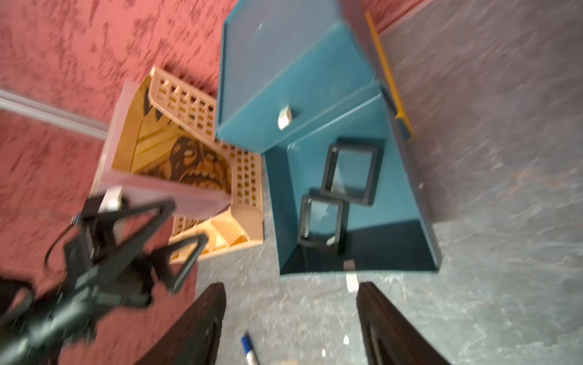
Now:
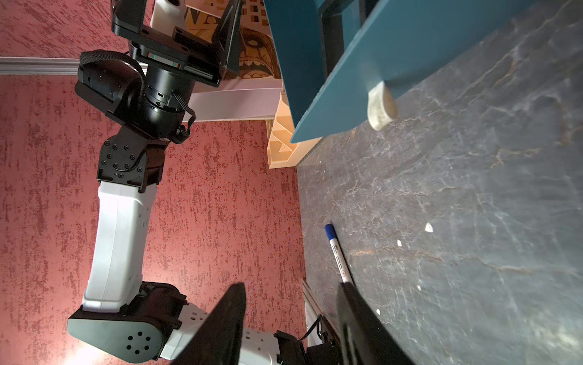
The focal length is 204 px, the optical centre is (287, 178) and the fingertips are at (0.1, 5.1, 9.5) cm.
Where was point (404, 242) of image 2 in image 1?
[327, 351]
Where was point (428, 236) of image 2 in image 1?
[345, 347]
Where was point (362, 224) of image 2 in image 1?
[288, 336]
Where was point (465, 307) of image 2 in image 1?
out of view
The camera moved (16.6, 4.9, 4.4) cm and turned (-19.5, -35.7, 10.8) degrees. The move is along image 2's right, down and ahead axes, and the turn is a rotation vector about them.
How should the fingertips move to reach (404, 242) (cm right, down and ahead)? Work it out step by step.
Match in image 1: (327, 351)
Lens distortion: small
Without the rotation = (327, 351) rotated by (19.5, 35.7, -10.8) degrees = (507, 275)
Shift in x = 507 - 404 = 103 px
Pixels from centre = 507 - 287 = 220 px
Depth = (focal length * move right - pixels from centre * move ahead) / shift = (204 * 16.6 - 220 * 4.4) / 103 = (3386.4 - 968) / 103 = 2418.4 / 103 = 23.5 cm
Right of the camera ~ 13.5 cm
Down from the camera ~ 6.9 cm
Offset = (right, down, depth) - fingertips = (13.5, 6.9, 23.5) - (0.1, 5.1, 9.5) = (13.4, 1.8, 14.0) cm
Would closing now pinch that exact spot? no
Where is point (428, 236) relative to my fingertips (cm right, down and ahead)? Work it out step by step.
Match in image 1: (345, 347)
Lens distortion: small
Without the rotation = (345, 347) rotated by (19.5, 35.7, -10.8) degrees = (540, 275)
Shift in x = 540 - 428 = 112 px
Pixels from centre = 540 - 287 = 253 px
Depth = (focal length * move right - pixels from centre * move ahead) / shift = (204 * 16.6 - 253 * 4.4) / 112 = (3386.4 - 1113.2) / 112 = 2273.2 / 112 = 20.3 cm
Right of the camera ~ 14.0 cm
Down from the camera ~ 5.4 cm
Offset = (right, down, depth) - fingertips = (14.0, 5.4, 20.3) - (0.1, 5.1, 9.5) = (13.9, 0.3, 10.8) cm
Would closing now pinch that exact spot? no
